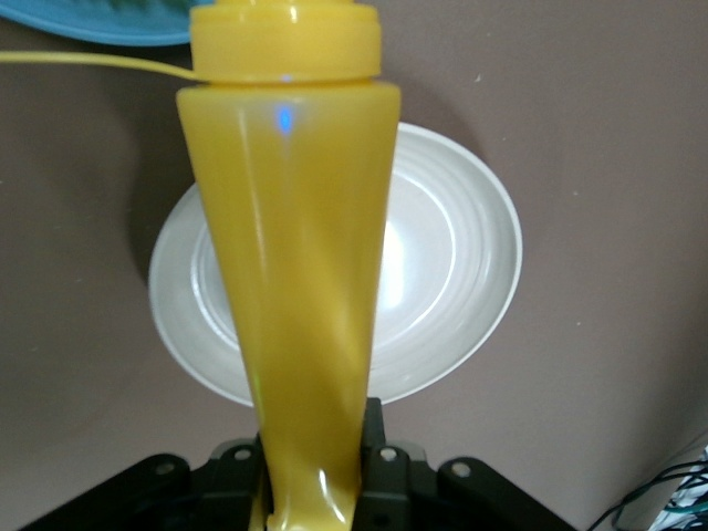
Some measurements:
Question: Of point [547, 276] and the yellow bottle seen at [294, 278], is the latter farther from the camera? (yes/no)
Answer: No

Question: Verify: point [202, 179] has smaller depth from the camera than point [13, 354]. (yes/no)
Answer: Yes

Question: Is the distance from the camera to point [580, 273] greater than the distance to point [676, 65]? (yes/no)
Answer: Yes

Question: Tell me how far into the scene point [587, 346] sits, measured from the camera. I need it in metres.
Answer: Approximately 0.354m.

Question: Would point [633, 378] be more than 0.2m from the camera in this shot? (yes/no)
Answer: Yes

